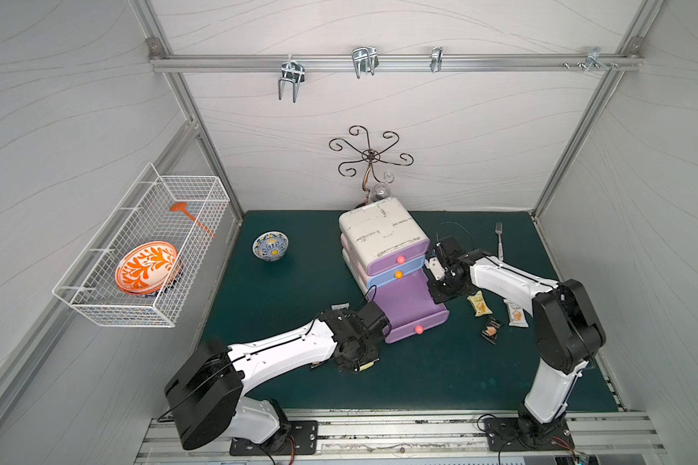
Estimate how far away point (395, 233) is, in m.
0.877
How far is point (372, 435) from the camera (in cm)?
76.3
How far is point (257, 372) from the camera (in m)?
0.453
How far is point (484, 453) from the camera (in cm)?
73.4
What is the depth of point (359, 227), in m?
0.886
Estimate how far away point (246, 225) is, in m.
1.223
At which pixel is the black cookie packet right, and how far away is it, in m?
(490, 332), 0.910 m
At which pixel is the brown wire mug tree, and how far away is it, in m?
(373, 159), 0.943 m
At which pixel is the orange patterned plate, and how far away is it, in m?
(150, 266), 0.652 m
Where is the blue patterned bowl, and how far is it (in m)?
(269, 246), 1.103 m
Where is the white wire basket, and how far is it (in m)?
(154, 243), 0.643 m
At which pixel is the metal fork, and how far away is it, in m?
(499, 227), 1.197 m
